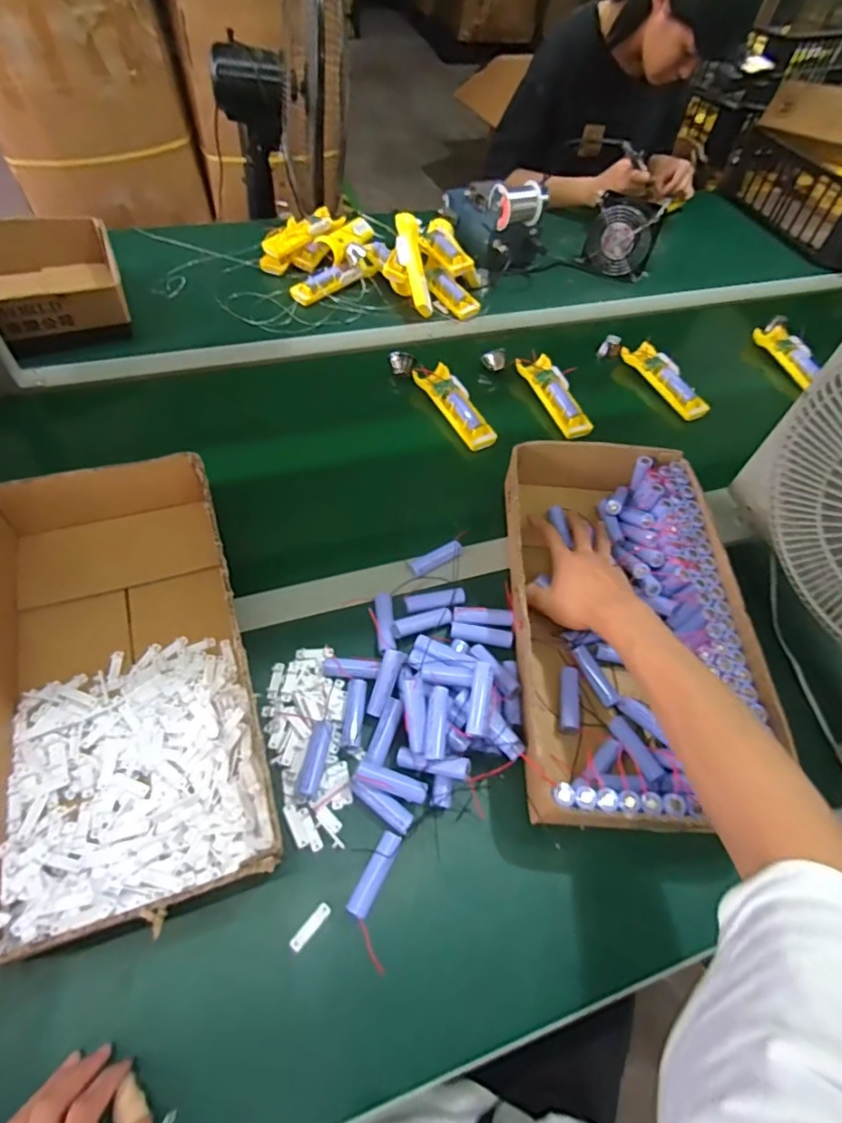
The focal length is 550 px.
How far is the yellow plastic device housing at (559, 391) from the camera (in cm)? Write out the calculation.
Edges: (531, 360), (586, 437)
Physical size: about 14.0 cm
Size in pixels = sqrt((586 - 531)^2 + (437 - 360)^2) = 95 px
Distance from the camera = focal length * physical size / size in pixels = 550 * 14.0 / 95 = 81.1 cm
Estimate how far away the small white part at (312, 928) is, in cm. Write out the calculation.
Edges: (329, 905), (291, 951)
Physical size: about 4.8 cm
Size in pixels = sqrt((329 - 291)^2 + (951 - 905)^2) = 60 px
Distance from the camera = focal length * physical size / size in pixels = 550 * 4.8 / 60 = 44.0 cm
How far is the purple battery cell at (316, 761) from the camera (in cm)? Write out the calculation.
Edges: (326, 720), (302, 802)
Physical size: about 7.8 cm
Size in pixels = sqrt((326 - 302)^2 + (802 - 720)^2) = 85 px
Distance from the camera = focal length * physical size / size in pixels = 550 * 7.8 / 85 = 50.5 cm
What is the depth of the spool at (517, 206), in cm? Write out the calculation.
Edges: (487, 199), (548, 199)
Physical size: about 10.6 cm
Size in pixels = 548 - 487 = 61 px
Distance from the camera = focal length * physical size / size in pixels = 550 * 10.6 / 61 = 95.6 cm
